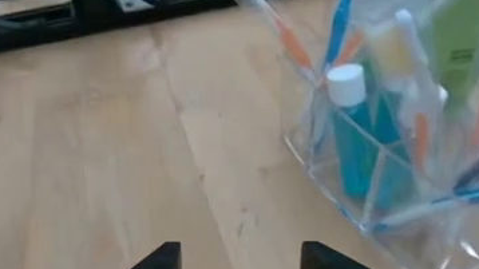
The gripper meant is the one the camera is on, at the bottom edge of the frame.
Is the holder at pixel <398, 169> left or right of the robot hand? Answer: right
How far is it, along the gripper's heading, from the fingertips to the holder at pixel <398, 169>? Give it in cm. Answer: 14.8
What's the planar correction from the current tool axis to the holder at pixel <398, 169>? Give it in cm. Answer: right by 10.7; down by 2.6
